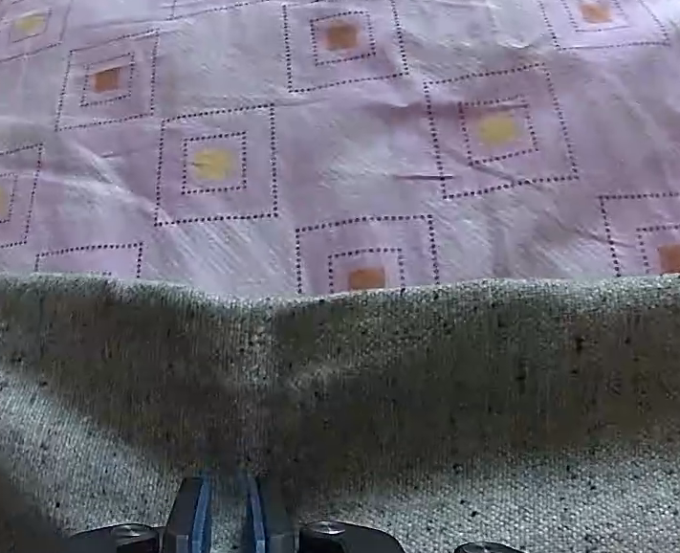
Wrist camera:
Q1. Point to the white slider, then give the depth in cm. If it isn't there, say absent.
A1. absent

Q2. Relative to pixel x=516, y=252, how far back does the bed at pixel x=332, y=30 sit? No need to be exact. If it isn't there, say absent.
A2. 4 centimeters.

